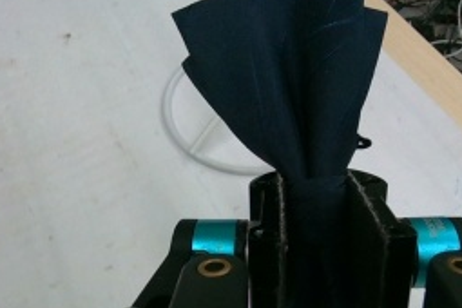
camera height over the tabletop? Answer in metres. 0.239
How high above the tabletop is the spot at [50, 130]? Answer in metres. 0.000
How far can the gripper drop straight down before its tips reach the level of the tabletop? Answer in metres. 0.139
